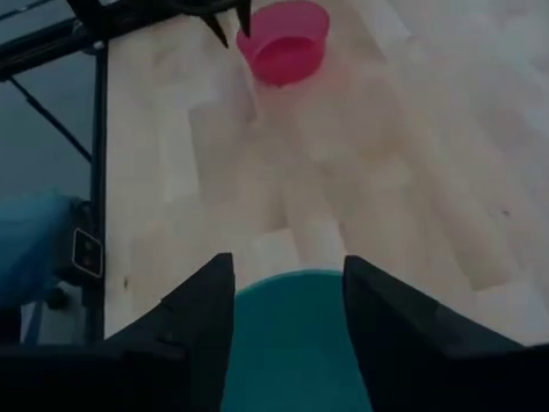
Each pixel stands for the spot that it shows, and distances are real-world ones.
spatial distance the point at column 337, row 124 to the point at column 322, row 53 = 11.4 cm
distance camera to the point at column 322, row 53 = 48.9 cm
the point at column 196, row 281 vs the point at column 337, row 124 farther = the point at column 337, row 124
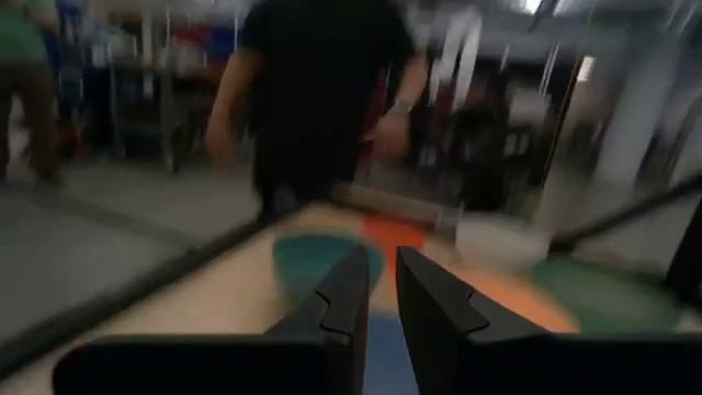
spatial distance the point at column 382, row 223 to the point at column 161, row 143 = 343.0 cm
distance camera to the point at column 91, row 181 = 302.3 cm
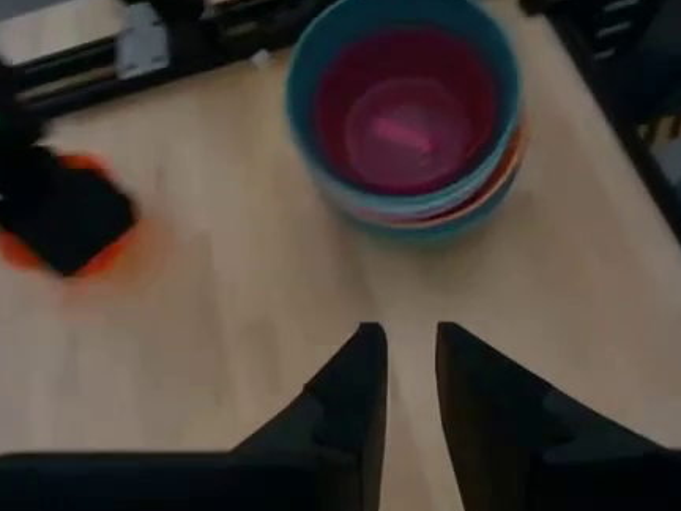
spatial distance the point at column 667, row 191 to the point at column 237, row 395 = 39.5 cm
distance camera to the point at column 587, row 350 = 37.9 cm
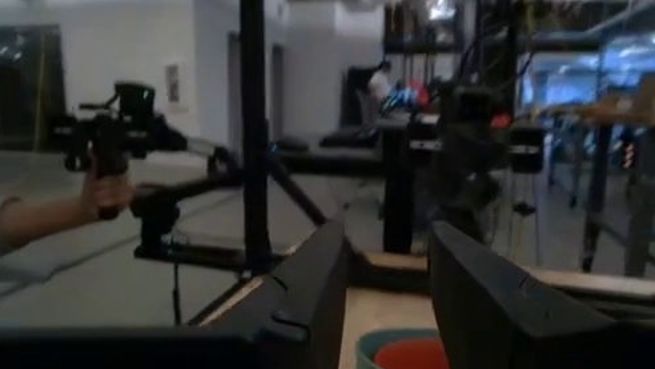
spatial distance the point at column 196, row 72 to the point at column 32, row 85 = 195.1 cm
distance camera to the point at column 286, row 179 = 78.8 cm
